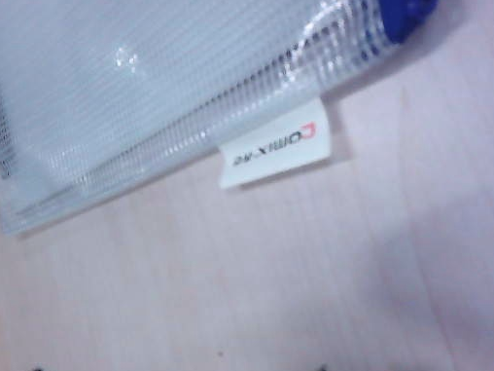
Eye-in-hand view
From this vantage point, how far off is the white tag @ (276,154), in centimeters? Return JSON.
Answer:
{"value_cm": 12.9}
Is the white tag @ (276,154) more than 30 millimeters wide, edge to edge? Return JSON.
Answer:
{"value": false}
